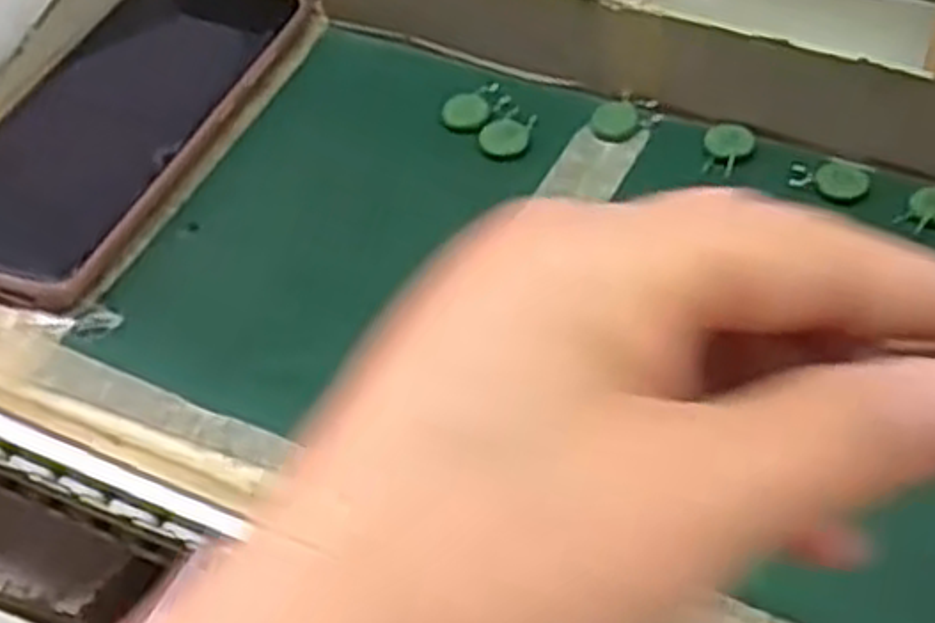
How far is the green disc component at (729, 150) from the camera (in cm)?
40.3
